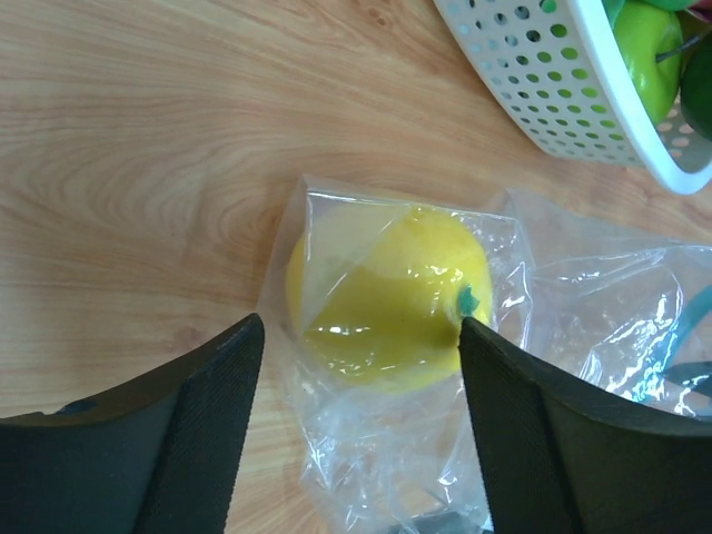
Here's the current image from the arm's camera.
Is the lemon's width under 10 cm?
yes
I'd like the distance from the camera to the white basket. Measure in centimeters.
18.6
